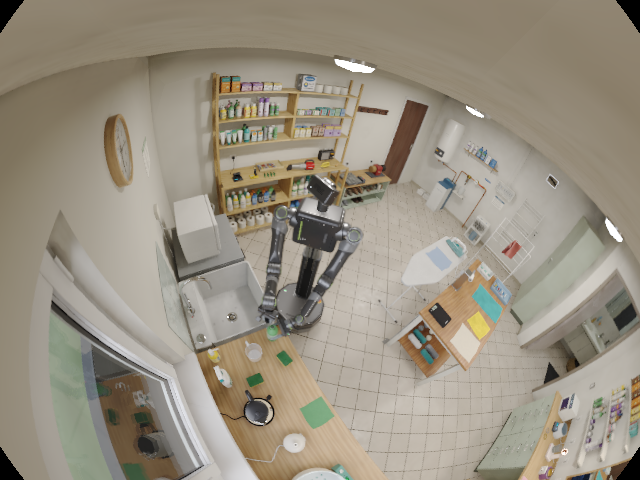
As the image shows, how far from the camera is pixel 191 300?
1432 mm

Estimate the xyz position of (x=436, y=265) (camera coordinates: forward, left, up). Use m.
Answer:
(2.130, -1.190, -0.261)

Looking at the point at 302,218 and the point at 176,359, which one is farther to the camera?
the point at 302,218

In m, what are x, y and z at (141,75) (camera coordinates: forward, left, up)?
(1.033, 1.348, 1.242)

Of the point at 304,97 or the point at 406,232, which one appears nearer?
the point at 304,97

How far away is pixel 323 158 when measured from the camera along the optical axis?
3217mm

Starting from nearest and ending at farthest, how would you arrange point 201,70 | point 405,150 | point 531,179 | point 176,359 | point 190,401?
point 190,401 < point 176,359 < point 201,70 < point 531,179 < point 405,150

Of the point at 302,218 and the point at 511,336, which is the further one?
the point at 511,336

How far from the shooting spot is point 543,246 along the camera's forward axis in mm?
2893

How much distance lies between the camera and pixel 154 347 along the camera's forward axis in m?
0.700

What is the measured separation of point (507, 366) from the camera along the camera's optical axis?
87.46 inches

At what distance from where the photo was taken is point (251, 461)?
0.803 m

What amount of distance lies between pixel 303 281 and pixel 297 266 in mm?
819

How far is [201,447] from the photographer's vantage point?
57.7cm

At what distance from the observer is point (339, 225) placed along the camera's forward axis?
1313 mm

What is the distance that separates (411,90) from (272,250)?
379.3cm

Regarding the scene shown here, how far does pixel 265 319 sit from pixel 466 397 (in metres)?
2.633

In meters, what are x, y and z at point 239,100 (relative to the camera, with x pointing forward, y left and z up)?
(2.120, 0.896, 1.552)

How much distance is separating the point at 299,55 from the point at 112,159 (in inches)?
96.12

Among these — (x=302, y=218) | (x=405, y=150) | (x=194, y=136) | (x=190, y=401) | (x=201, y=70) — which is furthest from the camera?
(x=405, y=150)

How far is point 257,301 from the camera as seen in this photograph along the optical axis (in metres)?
1.840

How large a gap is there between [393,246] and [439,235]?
49.11 inches

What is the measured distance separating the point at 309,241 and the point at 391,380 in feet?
5.951
